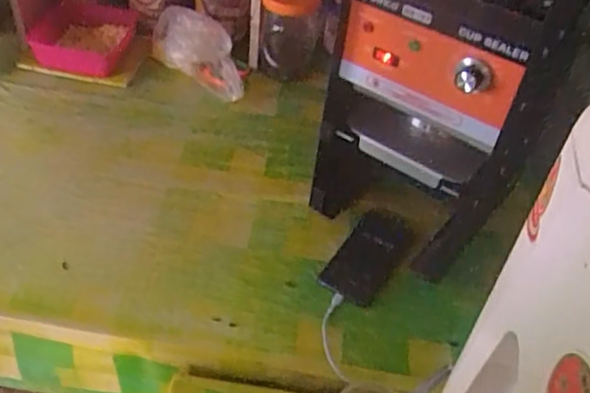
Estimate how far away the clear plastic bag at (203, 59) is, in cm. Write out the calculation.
Edge pixels: (152, 32), (244, 88)
True span: about 19.0 cm
Apparent span = sqrt((244 - 152)^2 + (88 - 32)^2) = 108 px
Focal length: about 600 px
Depth = focal length * true span / apparent span = 600 * 19.0 / 108 = 105.6 cm
